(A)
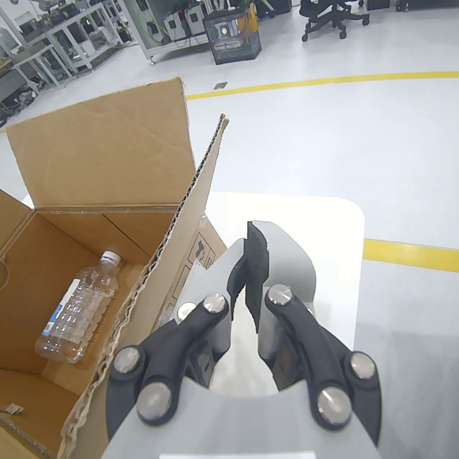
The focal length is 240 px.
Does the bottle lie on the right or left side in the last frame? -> left
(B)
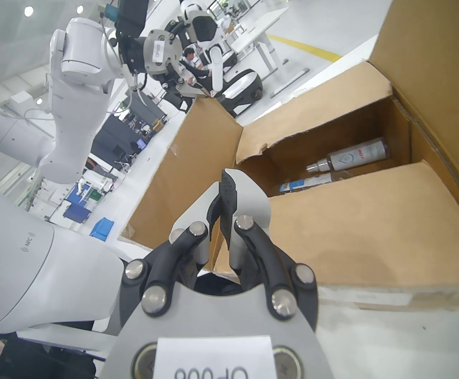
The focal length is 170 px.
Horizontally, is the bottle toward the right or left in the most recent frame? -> right
